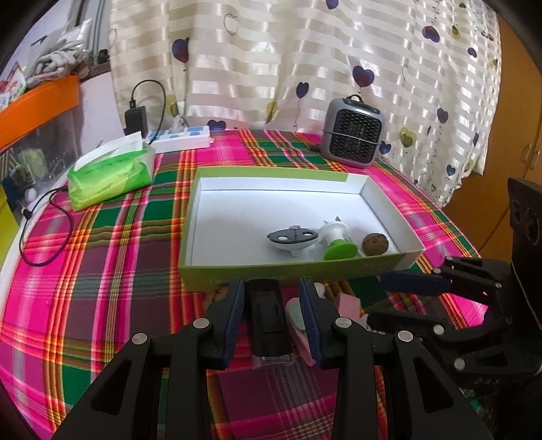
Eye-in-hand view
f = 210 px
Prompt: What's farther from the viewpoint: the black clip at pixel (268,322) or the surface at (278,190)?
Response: the surface at (278,190)

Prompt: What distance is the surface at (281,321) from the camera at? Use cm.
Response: About 13.2 centimetres.

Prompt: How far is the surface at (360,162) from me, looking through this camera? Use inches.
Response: That's 14.8 inches.

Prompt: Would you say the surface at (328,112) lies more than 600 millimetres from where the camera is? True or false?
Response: False

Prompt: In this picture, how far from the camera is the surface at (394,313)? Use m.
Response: Approximately 0.106 metres.

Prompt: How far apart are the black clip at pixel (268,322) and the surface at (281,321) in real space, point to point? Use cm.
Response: 0.9 centimetres or so.

